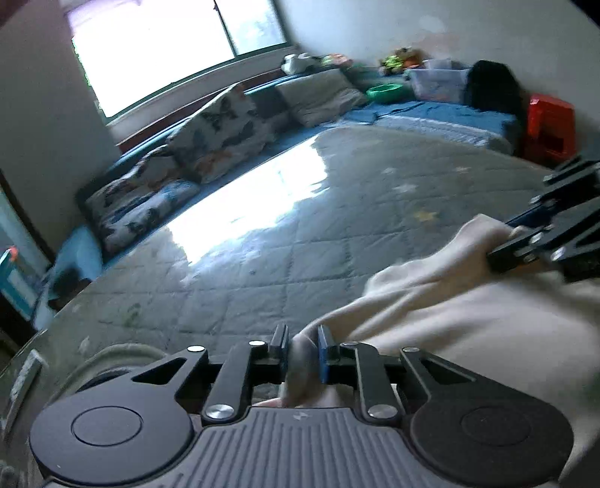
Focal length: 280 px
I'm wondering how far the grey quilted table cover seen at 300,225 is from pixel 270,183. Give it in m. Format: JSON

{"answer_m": 0.13}

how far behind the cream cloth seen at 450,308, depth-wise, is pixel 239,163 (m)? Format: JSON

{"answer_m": 1.40}

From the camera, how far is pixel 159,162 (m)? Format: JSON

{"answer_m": 1.39}

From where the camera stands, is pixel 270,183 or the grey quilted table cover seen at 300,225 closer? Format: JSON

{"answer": "grey quilted table cover seen at 300,225"}

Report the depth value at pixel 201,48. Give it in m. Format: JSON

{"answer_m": 1.91}

